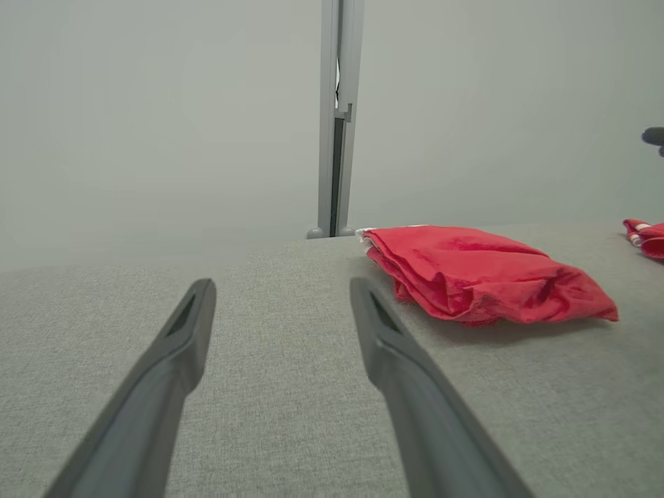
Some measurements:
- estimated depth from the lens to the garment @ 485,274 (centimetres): 26.9
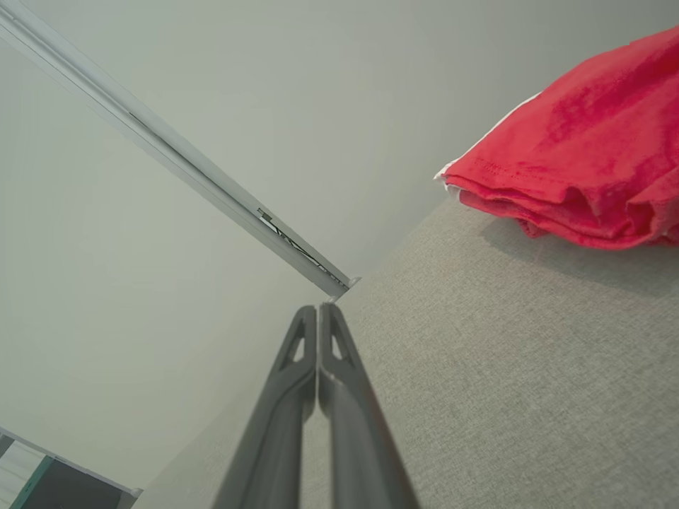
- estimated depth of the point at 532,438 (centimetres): 17.0
